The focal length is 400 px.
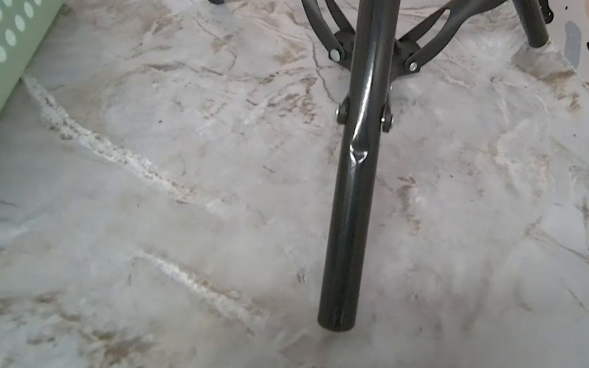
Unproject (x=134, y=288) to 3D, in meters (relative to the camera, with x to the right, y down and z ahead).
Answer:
(-0.066, 0.041, 0.192)

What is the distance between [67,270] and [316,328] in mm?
111

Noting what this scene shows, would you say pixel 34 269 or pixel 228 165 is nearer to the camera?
pixel 34 269

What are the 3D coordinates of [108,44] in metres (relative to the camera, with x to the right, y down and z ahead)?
(-0.123, -0.091, 0.303)

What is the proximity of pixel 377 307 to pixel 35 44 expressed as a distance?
10.72 inches

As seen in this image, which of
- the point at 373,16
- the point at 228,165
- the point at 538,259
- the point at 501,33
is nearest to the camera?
the point at 373,16

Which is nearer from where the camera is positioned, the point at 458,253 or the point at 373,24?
the point at 373,24

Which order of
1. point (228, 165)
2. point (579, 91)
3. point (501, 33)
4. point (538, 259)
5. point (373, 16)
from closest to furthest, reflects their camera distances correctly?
point (373, 16) < point (538, 259) < point (228, 165) < point (579, 91) < point (501, 33)

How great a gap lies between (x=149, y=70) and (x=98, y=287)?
0.144m

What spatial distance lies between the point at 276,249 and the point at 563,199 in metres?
0.162

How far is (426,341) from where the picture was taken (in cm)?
16.5

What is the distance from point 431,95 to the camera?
26.0 centimetres

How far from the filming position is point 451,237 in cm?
19.3

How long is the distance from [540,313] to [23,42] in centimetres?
33.1

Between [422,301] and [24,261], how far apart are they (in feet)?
0.576

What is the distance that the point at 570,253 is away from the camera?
0.597 ft

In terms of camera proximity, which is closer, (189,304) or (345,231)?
(345,231)

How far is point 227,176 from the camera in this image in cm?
22.6

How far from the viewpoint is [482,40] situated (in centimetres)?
29.9

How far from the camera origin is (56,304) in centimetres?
19.0

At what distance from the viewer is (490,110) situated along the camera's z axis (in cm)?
24.8

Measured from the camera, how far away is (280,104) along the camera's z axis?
26.0 centimetres

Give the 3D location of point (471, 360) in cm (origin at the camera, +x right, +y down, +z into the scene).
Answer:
(7.5, 6.9, 15.8)
